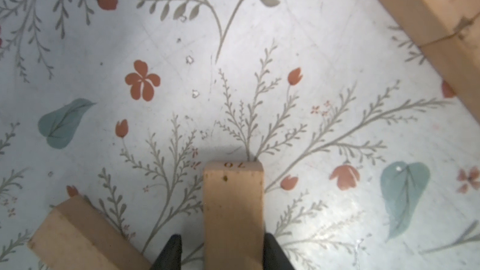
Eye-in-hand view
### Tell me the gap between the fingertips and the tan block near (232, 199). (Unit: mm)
29 mm, roughly.

